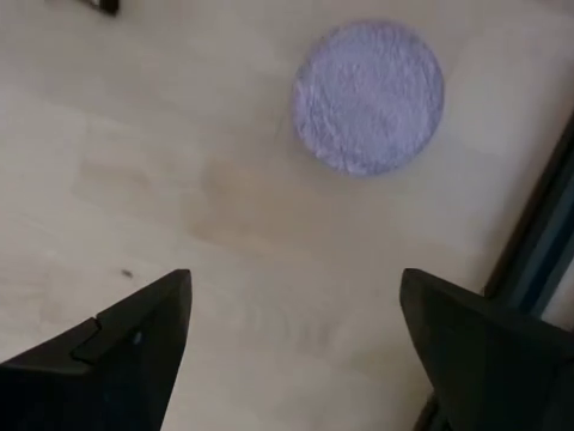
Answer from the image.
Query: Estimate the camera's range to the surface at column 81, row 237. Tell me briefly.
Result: The surface at column 81, row 237 sits 21.7 centimetres from the camera.
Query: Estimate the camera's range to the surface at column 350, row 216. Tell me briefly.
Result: The surface at column 350, row 216 sits 21.2 centimetres from the camera.
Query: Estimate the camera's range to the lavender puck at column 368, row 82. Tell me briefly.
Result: The lavender puck at column 368, row 82 sits 16.2 centimetres from the camera.
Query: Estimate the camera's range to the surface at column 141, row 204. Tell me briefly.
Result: The surface at column 141, row 204 sits 21.3 centimetres from the camera.
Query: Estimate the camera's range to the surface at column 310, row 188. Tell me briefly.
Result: The surface at column 310, row 188 sits 21.0 centimetres from the camera.
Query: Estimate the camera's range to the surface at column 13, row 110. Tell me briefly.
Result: The surface at column 13, row 110 sits 20.4 centimetres from the camera.
